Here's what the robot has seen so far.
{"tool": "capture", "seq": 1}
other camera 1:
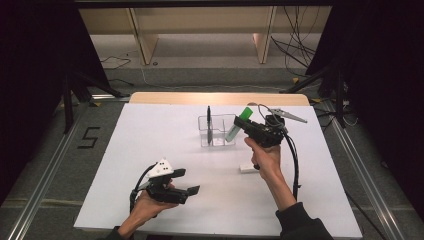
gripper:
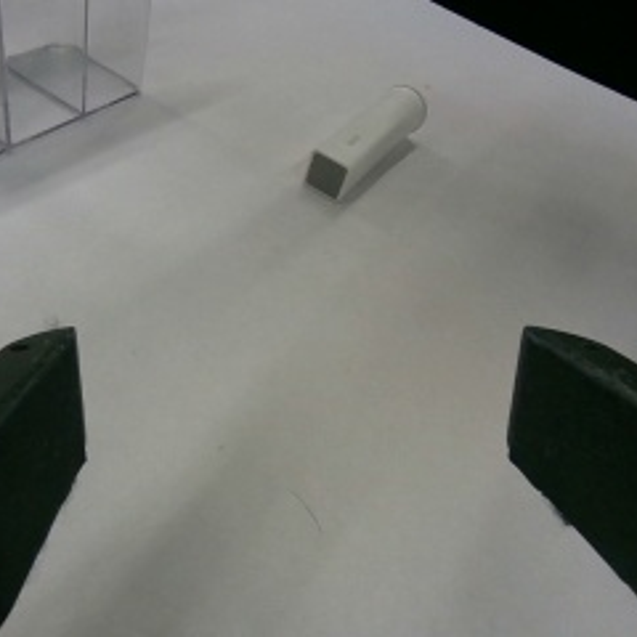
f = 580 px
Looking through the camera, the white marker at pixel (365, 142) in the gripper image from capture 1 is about 261 mm away.
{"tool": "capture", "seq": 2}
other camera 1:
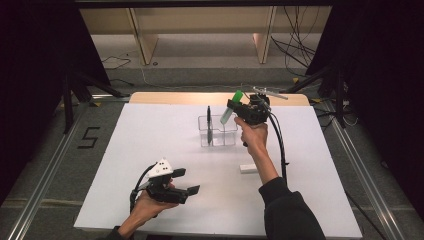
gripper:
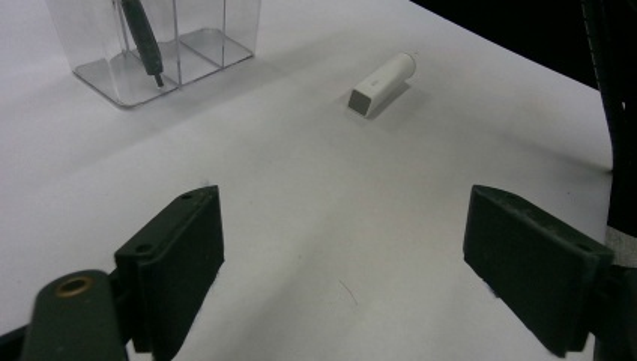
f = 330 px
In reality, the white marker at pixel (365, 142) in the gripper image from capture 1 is 24 mm wide.
